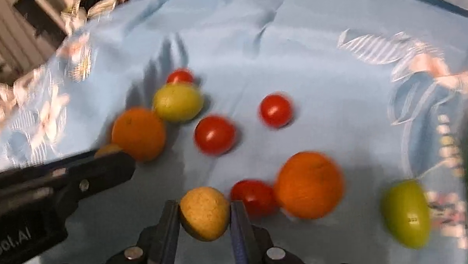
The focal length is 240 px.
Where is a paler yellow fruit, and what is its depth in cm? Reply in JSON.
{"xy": [204, 207], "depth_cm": 10.7}
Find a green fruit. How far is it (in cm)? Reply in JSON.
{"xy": [404, 209], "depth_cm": 9.6}
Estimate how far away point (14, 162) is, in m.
0.249
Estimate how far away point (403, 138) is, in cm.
14.1
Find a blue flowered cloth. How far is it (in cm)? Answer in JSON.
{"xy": [383, 68], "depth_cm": 17.8}
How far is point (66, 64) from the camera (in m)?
0.347
